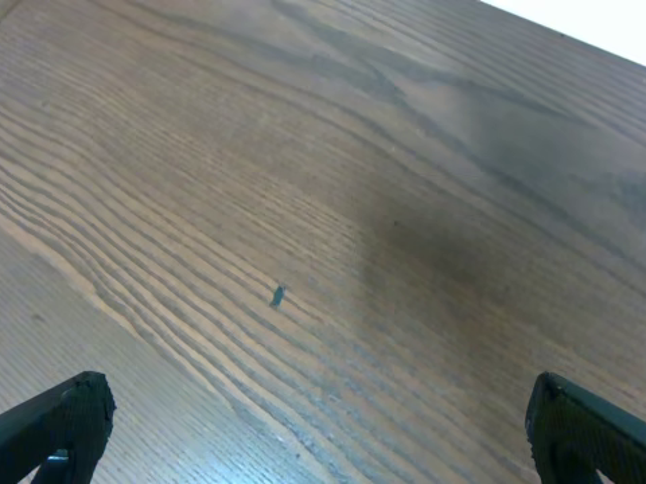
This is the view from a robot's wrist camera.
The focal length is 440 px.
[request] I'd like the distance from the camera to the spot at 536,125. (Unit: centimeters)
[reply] About 31 cm.
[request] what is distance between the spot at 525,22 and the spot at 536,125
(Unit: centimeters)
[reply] My estimate is 9 cm.
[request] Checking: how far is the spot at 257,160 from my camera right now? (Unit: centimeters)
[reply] Roughly 32 cm.
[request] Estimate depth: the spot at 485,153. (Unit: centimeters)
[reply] The camera is 31 cm from the spot at 485,153.
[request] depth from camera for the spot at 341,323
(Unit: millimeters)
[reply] 279 mm.
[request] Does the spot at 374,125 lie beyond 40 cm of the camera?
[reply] no
